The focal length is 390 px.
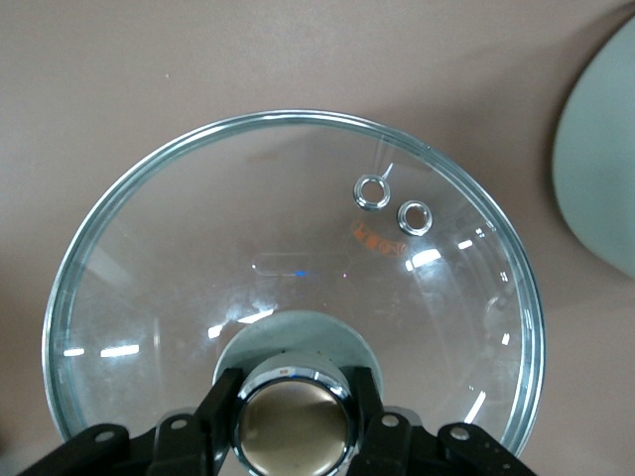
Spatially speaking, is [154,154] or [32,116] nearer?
[154,154]

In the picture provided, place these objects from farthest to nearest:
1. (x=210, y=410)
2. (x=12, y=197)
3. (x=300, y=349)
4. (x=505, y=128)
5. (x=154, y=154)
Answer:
(x=12, y=197)
(x=505, y=128)
(x=154, y=154)
(x=300, y=349)
(x=210, y=410)

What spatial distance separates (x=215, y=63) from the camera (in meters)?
0.334

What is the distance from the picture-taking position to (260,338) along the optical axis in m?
0.155

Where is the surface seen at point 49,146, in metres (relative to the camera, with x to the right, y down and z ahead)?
(-0.263, -0.093, 0.369)

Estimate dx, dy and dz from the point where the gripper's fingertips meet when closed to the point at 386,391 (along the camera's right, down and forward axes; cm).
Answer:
(6.0, 5.1, 12.6)

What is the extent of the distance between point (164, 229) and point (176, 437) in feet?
0.365

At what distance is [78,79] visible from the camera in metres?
0.345

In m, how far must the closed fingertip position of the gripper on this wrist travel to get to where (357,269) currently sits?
0.066

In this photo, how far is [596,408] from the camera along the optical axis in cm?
45.6

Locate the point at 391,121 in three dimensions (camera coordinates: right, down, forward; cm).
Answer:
(6.4, -10.9, 34.5)

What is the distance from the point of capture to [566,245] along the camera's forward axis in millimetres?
380

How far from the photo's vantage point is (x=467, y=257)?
0.186 m

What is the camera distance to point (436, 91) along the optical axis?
333 millimetres

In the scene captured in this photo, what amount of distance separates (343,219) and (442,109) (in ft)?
0.663

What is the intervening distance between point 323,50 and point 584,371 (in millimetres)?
447

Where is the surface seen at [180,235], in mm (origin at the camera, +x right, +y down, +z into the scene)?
(-71, -3, 194)

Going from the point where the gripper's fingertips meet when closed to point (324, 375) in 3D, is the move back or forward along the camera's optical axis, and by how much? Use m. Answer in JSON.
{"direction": "back", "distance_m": 0.032}

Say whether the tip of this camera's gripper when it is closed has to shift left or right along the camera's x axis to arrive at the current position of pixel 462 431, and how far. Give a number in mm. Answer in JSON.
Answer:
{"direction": "right", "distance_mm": 50}

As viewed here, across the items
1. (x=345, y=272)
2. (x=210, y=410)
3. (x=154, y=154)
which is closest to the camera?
(x=210, y=410)

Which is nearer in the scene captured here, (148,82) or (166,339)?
(166,339)

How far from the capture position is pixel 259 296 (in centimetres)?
19.9

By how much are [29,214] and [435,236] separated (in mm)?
419

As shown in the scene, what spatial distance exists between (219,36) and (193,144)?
201 mm

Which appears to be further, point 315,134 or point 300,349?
point 315,134

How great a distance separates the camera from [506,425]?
7.34 inches

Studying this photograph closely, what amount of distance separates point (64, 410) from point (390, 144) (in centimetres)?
19.7
